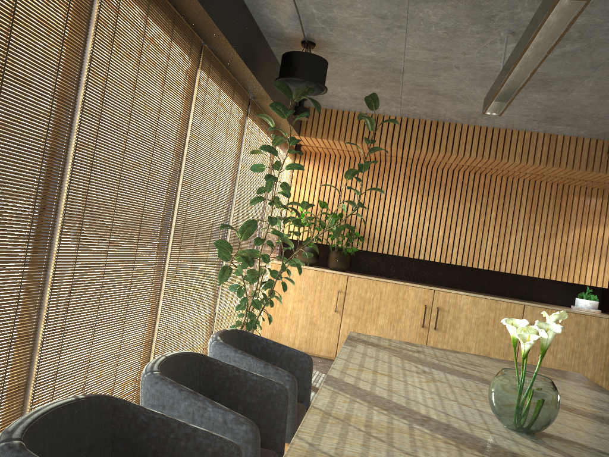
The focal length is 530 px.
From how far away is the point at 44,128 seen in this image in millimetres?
2561

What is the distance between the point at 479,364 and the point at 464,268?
4.56m

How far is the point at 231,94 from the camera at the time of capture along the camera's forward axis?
5.11m

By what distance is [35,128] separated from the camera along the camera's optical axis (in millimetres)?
2500

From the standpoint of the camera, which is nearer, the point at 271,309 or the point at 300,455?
the point at 300,455

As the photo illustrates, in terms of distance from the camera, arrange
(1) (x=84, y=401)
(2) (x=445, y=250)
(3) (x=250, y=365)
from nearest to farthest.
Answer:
(1) (x=84, y=401) → (3) (x=250, y=365) → (2) (x=445, y=250)

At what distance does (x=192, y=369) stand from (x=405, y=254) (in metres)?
5.78

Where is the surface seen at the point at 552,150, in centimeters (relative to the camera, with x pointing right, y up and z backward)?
(319, 101, -680)

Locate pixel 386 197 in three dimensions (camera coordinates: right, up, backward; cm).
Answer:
(131, 50, -844)

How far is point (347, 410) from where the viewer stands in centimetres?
221

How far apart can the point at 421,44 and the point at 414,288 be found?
3800 mm

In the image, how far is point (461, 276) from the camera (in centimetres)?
818

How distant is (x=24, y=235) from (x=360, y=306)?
5619 mm

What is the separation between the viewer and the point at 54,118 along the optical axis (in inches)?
103

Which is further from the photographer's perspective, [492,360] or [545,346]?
[492,360]

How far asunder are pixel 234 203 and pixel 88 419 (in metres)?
4.00

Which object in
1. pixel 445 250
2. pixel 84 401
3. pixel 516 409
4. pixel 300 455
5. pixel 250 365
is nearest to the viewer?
pixel 300 455

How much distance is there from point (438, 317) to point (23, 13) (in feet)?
20.9

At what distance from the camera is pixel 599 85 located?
4961 millimetres

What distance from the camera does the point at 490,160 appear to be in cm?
695

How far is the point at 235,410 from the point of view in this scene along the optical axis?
9.18 ft

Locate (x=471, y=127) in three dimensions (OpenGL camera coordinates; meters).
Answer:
(2.21, 1.33, -6.98)

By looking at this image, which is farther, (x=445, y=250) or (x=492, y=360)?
(x=445, y=250)
